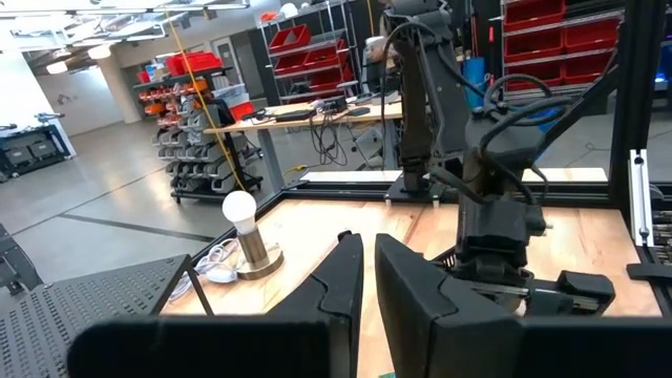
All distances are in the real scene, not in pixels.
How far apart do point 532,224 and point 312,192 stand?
0.651 metres

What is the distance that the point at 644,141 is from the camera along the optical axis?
0.519 meters

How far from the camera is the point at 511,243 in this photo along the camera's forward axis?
286mm

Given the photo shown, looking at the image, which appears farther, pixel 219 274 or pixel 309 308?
pixel 219 274

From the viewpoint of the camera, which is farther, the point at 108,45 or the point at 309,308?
the point at 108,45

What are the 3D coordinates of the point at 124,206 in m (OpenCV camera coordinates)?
(-2.445, 0.161, 3.848)

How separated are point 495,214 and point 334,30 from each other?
15.816ft

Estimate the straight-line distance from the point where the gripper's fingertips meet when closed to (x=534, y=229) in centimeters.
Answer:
23.5

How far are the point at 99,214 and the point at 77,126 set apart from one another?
7.684ft

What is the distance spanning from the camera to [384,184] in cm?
83.5

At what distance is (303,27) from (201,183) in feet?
8.881

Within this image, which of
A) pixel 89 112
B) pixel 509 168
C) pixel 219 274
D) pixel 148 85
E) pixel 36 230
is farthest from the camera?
pixel 89 112

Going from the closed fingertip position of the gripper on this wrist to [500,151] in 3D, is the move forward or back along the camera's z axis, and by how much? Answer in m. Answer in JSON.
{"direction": "forward", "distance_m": 0.187}

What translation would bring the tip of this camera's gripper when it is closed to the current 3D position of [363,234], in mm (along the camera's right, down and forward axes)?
(39, 65, 568)

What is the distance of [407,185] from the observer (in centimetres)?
75.2

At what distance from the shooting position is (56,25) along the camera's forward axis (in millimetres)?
4696

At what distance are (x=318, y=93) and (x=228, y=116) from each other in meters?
2.249

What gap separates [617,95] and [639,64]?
4.7 centimetres

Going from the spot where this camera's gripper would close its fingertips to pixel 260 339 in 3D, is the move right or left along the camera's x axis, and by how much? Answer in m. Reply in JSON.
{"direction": "left", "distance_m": 0.018}

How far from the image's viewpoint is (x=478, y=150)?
303mm

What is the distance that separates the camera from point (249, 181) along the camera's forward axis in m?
3.347

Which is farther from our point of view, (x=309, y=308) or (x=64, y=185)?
(x=64, y=185)

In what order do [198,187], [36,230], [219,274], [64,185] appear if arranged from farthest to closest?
[64,185], [36,230], [198,187], [219,274]

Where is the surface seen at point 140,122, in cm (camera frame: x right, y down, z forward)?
(-336.7, -118.4, 572.1)

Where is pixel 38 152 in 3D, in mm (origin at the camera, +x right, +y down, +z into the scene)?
(-4492, -589, 5027)

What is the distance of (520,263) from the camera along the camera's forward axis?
0.971ft

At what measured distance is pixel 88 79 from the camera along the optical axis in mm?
5063
